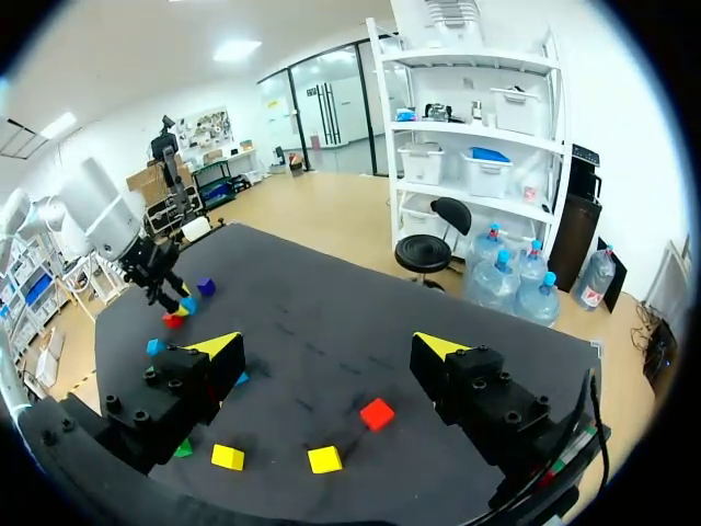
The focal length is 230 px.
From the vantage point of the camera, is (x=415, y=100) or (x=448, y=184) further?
(x=415, y=100)

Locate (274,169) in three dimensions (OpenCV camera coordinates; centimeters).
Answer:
(-121.4, -171.2, 428.1)

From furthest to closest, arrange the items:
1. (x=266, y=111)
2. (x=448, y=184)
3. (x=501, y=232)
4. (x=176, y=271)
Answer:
(x=266, y=111)
(x=448, y=184)
(x=501, y=232)
(x=176, y=271)

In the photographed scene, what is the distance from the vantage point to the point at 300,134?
147.07 inches

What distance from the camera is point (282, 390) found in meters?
0.291

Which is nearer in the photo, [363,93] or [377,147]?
[363,93]

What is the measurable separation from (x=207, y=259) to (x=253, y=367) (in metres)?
0.446

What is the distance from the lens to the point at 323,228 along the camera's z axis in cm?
224.8

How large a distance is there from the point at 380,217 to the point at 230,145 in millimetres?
3245

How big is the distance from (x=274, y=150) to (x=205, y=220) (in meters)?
2.668

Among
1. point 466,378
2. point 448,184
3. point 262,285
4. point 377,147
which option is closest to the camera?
point 466,378

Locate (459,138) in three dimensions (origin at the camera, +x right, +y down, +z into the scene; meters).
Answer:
(0.884, -0.833, 1.328)

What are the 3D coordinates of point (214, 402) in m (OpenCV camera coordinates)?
(-0.046, 0.056, 0.066)

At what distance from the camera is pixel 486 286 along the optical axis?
0.871m

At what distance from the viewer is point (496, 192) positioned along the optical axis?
103.9 cm

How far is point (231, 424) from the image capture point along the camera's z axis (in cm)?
24.2

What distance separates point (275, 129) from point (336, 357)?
4722mm

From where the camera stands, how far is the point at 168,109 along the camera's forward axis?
8.395 feet

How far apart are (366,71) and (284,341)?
3.436m

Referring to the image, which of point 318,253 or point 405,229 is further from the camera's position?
point 405,229

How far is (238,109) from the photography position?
3503 millimetres

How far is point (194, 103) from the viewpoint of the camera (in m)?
2.860

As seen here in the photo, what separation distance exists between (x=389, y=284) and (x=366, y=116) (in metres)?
3.193
